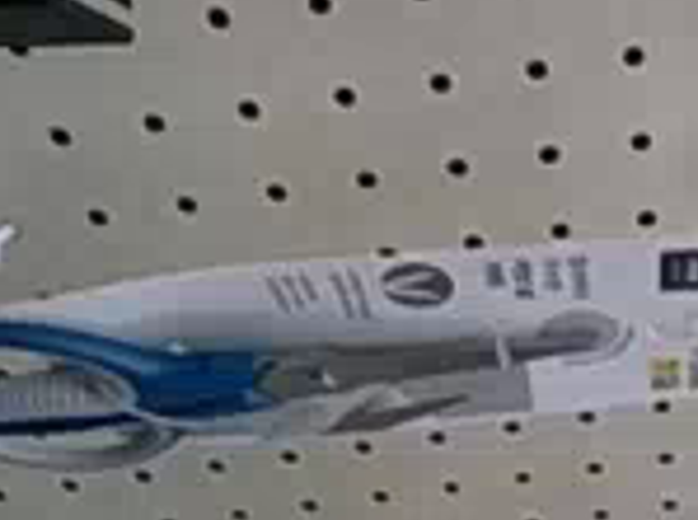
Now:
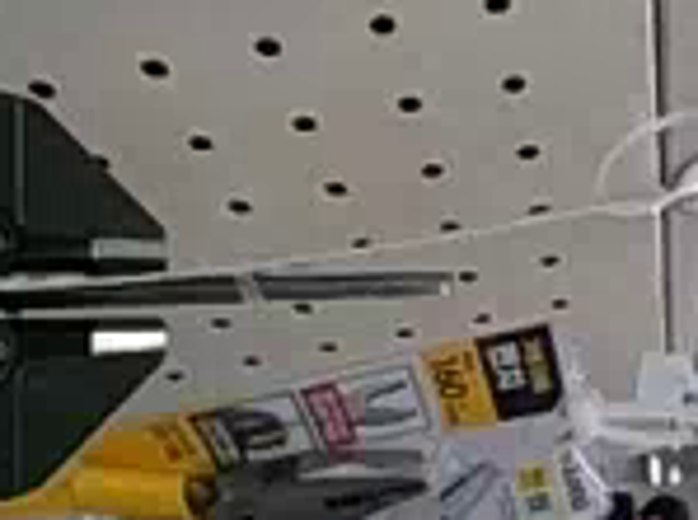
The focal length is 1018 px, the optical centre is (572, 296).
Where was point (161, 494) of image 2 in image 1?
out of view
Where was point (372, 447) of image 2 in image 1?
out of view
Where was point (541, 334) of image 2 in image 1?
out of view
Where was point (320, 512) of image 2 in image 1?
out of view
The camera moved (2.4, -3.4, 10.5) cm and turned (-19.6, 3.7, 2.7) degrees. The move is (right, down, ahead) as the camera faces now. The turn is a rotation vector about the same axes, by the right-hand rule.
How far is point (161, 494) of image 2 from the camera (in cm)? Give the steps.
Same point in image 1: out of view, so can't triangulate
Estimated depth ≈ 26.3 cm
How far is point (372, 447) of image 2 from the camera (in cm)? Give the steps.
Same point in image 1: out of view, so can't triangulate
Estimated depth ≈ 27.1 cm
